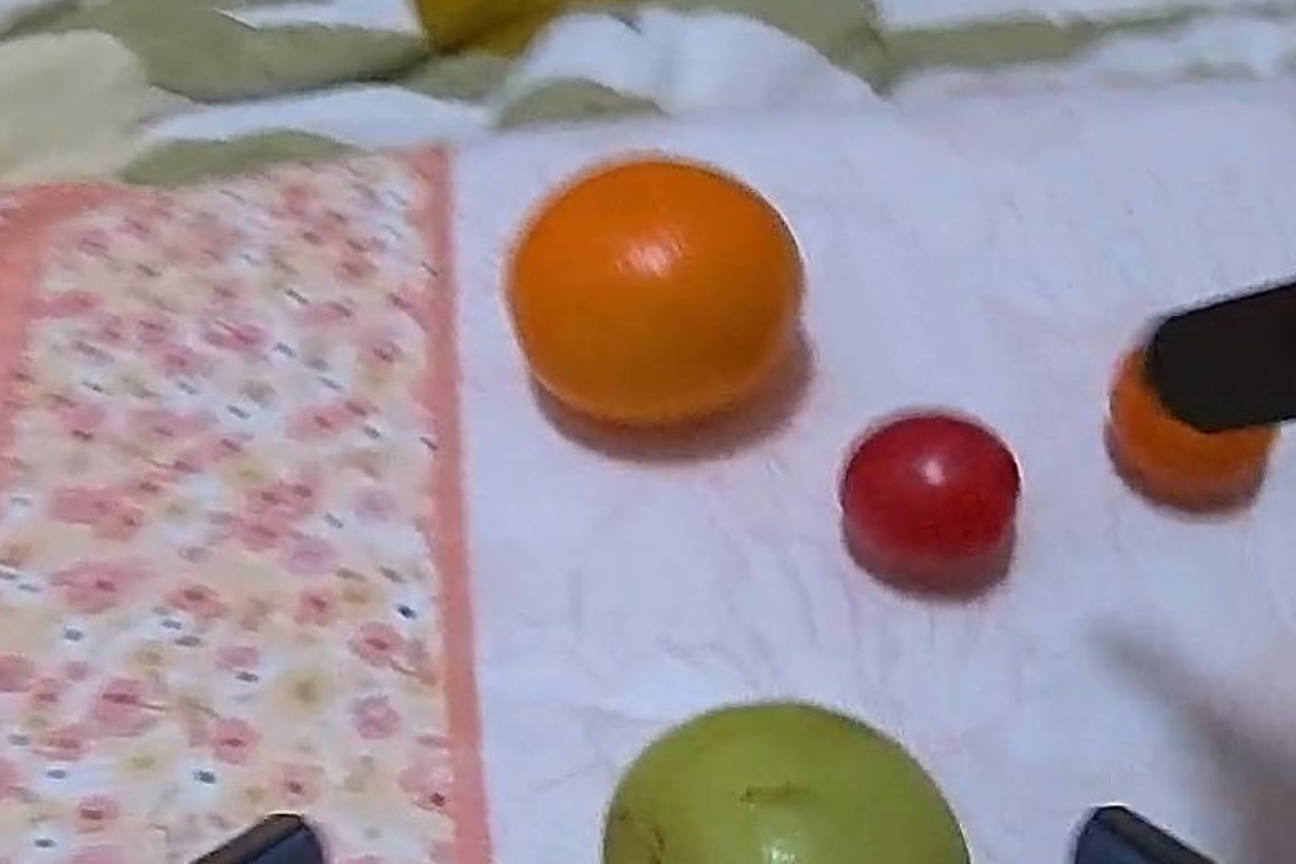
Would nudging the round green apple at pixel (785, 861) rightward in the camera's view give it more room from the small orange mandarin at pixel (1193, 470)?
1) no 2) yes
1
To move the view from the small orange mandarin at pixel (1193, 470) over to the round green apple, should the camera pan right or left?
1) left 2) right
1
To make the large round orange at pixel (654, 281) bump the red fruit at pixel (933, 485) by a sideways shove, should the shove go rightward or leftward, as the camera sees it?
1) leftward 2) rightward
2
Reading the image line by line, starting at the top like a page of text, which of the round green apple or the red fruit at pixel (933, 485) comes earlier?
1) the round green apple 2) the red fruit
2
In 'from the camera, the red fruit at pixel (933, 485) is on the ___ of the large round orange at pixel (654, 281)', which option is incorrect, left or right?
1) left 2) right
1
